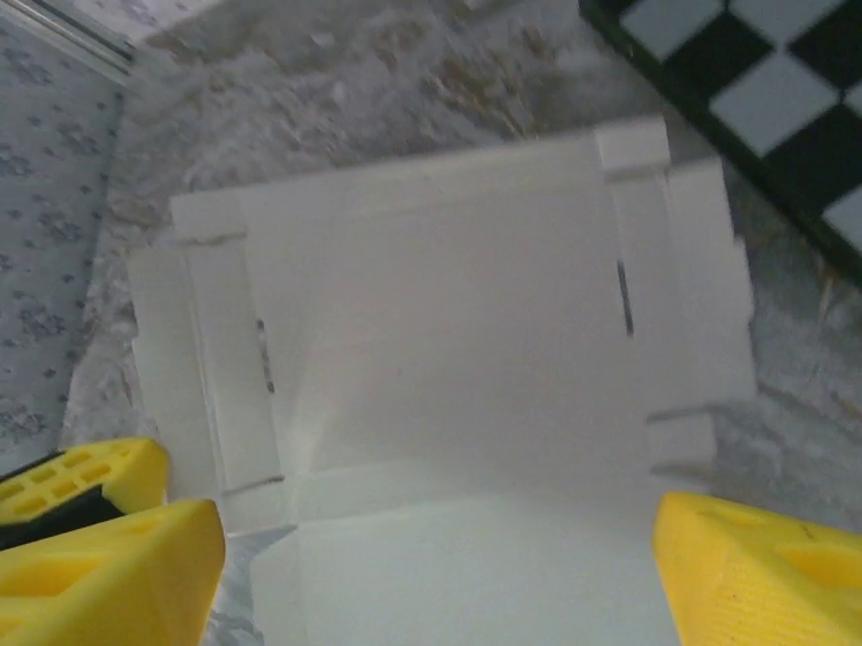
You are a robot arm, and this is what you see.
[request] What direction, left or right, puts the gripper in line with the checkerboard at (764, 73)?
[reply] Right
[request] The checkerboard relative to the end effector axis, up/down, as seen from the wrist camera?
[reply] 0.074 m up
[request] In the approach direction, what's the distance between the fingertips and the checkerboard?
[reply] About 0.218 m
